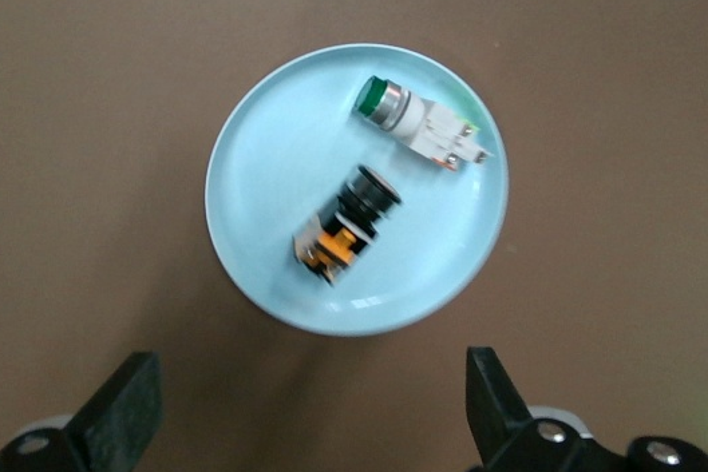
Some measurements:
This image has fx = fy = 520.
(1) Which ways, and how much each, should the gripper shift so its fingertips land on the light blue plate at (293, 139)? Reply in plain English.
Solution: 0.024 m left, 0.064 m up and 0.155 m forward.
